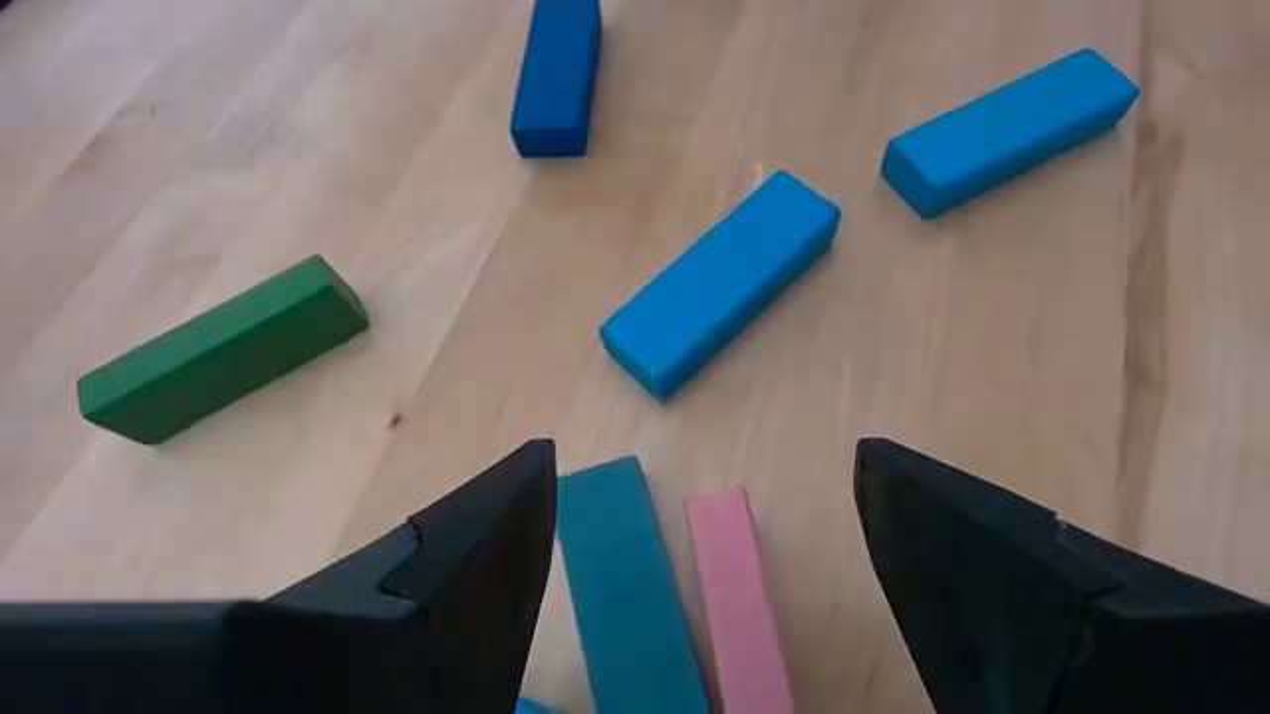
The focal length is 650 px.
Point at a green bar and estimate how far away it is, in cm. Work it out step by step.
Pixel: (274, 326)
Edge pixels: (96, 422), (348, 288)
Span in the image = √((348 - 96)² + (422 - 288)²) = 285 px
True span ≈ 7.6 cm
Depth = focal length · true span / span in the image = 650 · 7.6 / 285 = 17.3 cm
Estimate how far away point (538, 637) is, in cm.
15.8
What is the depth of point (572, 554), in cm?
15.3
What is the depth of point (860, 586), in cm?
15.6
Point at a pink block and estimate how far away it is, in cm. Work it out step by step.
Pixel: (747, 657)
Edge pixels: (707, 612), (767, 599)
Span in the image = √((767 - 707)² + (612 - 599)²) = 61 px
True span ≈ 1.3 cm
Depth = focal length · true span / span in the image = 650 · 1.3 / 61 = 13.9 cm
